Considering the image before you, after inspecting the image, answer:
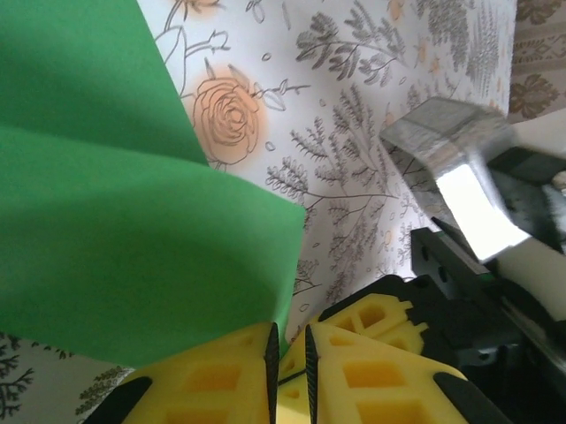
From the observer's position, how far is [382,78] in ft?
0.60

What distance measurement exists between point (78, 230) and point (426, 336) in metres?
0.10

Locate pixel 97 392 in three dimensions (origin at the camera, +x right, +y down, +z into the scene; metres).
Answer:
(-0.046, 0.044, 0.084)

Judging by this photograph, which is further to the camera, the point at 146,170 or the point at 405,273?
the point at 405,273

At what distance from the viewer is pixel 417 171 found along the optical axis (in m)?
0.10

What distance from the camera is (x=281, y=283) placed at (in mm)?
131

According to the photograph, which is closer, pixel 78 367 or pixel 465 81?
pixel 78 367

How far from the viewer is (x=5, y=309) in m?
0.07

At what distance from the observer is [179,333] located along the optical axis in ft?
0.32

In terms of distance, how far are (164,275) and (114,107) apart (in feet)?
0.14

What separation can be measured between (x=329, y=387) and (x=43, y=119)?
76mm

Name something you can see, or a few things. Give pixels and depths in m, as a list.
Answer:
- sheet (133, 238): 0.084 m

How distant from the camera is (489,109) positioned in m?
0.09

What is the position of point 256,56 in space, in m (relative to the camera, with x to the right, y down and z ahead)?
(-0.010, -0.051, 0.113)

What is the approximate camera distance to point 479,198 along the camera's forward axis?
0.283 feet

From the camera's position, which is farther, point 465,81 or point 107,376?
point 465,81

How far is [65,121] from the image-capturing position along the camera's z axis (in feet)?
0.24

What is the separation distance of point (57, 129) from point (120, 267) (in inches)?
1.32
